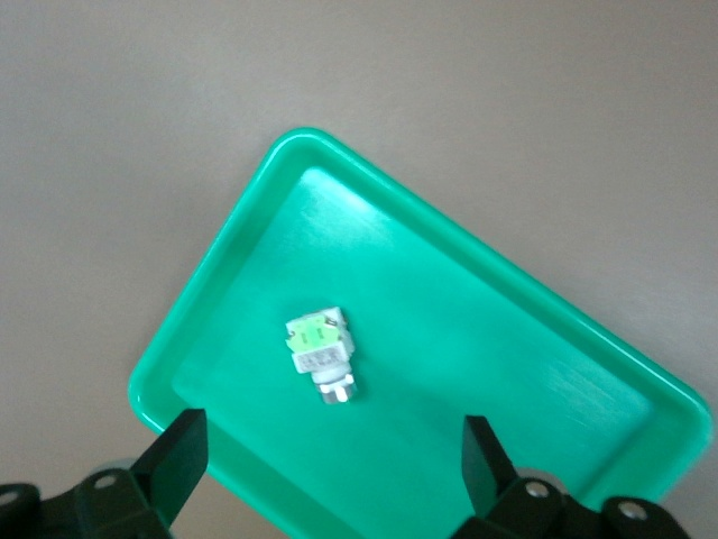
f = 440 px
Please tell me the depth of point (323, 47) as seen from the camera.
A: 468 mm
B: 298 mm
B
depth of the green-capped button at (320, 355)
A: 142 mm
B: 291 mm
B
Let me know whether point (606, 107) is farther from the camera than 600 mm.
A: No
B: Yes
A
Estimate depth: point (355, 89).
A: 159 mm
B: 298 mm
B
